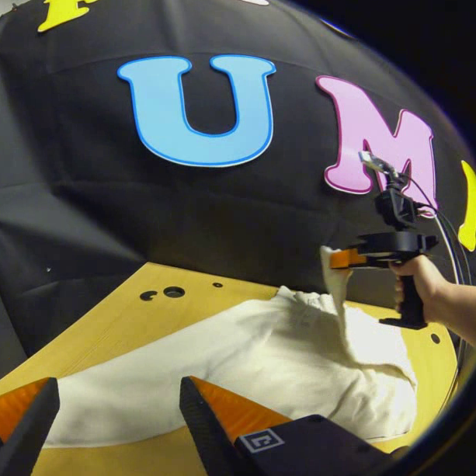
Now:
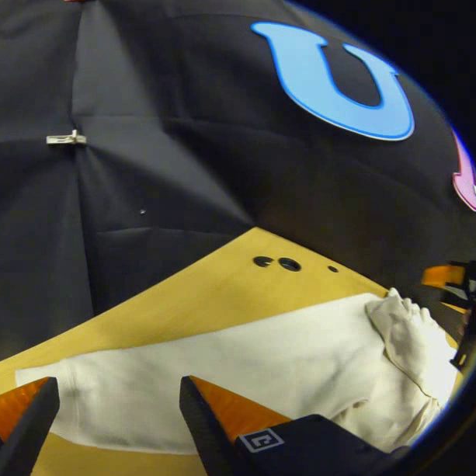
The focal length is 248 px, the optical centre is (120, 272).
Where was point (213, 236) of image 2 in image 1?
[112, 278]
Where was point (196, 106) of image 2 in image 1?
[75, 169]
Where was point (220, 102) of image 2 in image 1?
[93, 163]
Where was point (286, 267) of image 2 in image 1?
[171, 295]
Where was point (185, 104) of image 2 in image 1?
[66, 168]
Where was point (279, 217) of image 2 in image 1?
[164, 251]
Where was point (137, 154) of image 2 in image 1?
[32, 219]
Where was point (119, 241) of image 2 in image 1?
[34, 296]
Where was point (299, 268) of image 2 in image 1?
[183, 293]
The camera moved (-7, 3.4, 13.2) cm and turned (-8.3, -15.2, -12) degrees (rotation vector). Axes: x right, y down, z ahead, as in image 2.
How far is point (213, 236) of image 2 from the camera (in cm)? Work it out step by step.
In image 1: (112, 278)
Lens distortion: too large to triangulate
Estimated depth ≈ 67.9 cm
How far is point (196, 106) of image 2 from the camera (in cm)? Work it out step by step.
In image 1: (75, 169)
Lens distortion: too large to triangulate
Estimated depth ≈ 45.7 cm
